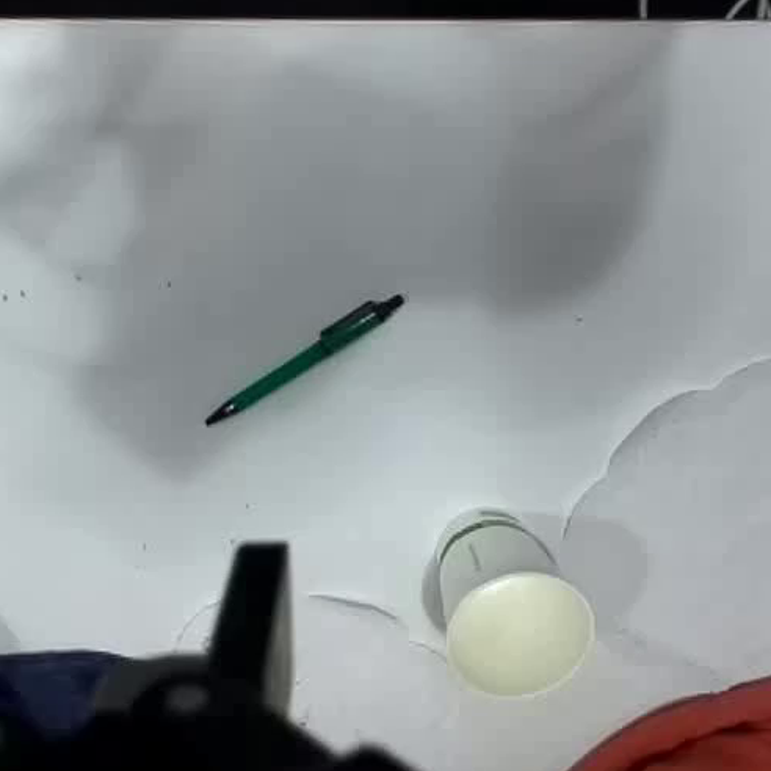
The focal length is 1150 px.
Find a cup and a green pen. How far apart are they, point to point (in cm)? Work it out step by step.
Cup: at (521, 615), depth ~ 66.1 cm
Green pen: at (375, 309), depth ~ 68.8 cm
Gap in the image plane ~ 19.8 cm
Depth gap = 68.8 - 66.1 = 2.7 cm
Total distance = sqrt(gap in the image plane**2 + depth gap**2) = sqrt(19.8**2 + 2.7**2) = 20.0 cm
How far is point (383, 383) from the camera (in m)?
0.716
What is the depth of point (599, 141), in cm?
67.2
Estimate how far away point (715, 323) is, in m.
0.732
